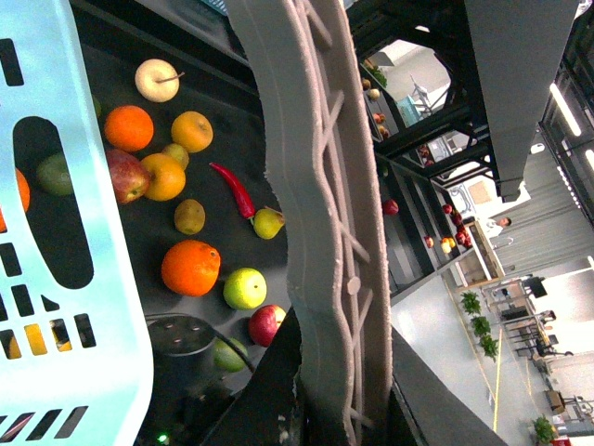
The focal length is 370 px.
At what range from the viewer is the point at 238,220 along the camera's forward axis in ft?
2.71

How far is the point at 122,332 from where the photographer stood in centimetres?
21.0

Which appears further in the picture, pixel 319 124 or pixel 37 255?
pixel 37 255

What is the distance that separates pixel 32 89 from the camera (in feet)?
0.64

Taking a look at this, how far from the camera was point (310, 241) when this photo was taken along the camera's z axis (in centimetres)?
6.2

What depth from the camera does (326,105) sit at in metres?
0.06

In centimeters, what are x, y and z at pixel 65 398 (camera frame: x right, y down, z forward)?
(-13.8, 10.3, 22.0)

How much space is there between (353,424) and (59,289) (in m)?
0.23

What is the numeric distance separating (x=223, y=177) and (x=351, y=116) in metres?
0.80

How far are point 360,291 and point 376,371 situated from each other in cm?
1.7

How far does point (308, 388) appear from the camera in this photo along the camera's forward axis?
0.07 metres

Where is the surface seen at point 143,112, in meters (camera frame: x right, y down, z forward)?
(-0.261, -0.194, 0.629)

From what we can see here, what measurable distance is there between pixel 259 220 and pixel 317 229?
0.79 meters

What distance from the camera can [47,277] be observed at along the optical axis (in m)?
0.23

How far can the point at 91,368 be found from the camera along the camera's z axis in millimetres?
216

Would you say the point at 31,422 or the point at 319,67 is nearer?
the point at 319,67

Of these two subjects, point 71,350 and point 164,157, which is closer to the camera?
point 71,350

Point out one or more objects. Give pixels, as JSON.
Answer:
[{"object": "handle", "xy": [82, 214]}]
